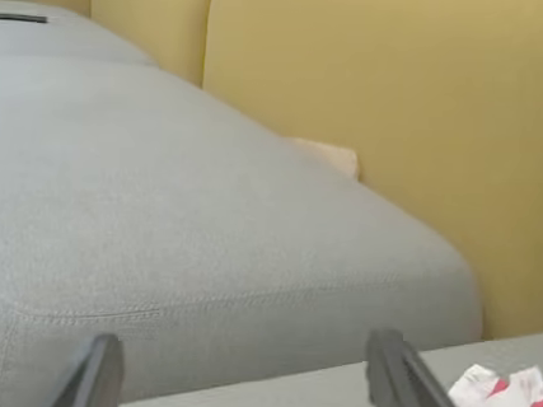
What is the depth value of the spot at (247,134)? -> 39.1 inches
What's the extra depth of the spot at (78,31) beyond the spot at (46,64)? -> 22.2 inches
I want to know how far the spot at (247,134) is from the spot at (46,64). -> 19.8 inches
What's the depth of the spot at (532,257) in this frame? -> 28.7 inches
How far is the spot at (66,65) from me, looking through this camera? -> 49.9 inches
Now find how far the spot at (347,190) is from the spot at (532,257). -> 9.6 inches
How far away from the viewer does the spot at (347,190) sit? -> 33.1 inches
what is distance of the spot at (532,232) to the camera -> 28.6 inches
